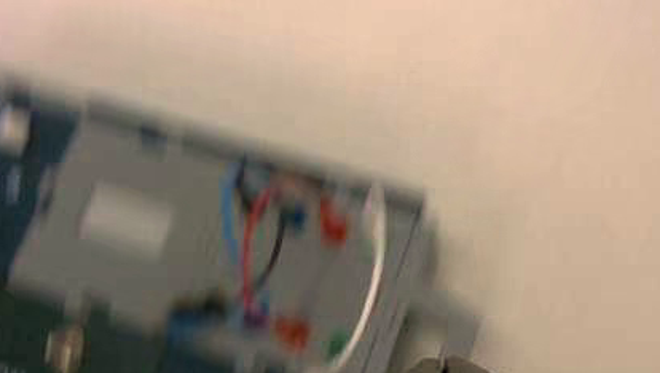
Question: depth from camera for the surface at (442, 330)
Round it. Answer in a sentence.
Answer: It's about 13 inches away.

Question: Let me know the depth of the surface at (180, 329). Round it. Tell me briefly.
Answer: Estimated at 14 inches.

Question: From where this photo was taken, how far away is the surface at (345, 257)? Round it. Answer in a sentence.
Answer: Its depth is about 14 inches.

